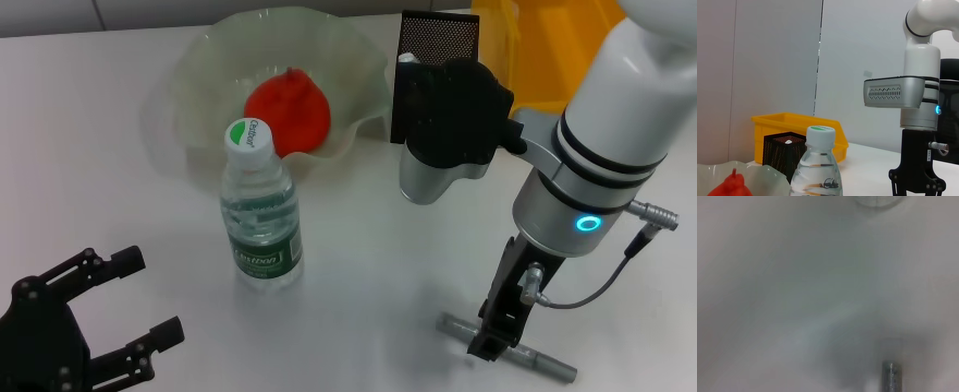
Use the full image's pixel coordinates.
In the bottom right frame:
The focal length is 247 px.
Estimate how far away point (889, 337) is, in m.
0.194
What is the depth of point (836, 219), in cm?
21.1
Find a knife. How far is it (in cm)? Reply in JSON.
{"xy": [891, 375], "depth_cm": 18.6}
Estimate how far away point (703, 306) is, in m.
0.216
